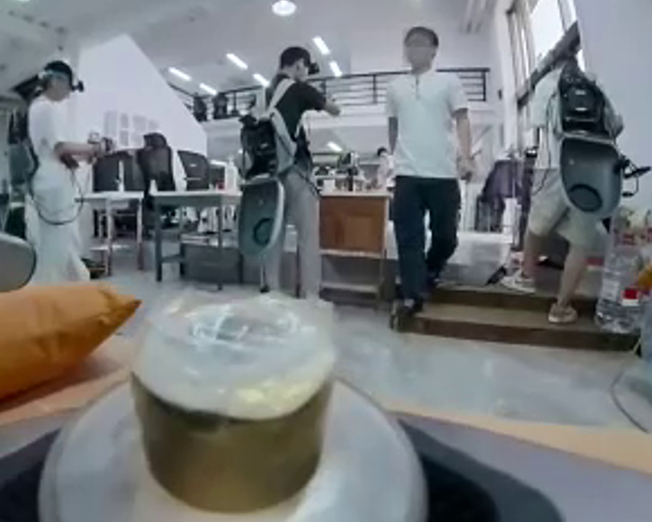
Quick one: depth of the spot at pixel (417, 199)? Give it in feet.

5.8 ft

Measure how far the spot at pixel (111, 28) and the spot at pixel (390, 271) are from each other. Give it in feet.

11.0 ft

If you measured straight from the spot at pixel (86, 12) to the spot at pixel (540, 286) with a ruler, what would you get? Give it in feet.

14.8 ft

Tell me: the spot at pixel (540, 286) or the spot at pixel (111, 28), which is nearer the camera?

The spot at pixel (540, 286)

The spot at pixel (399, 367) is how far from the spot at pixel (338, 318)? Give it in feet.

2.0 ft

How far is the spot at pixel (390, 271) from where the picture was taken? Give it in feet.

7.4 ft

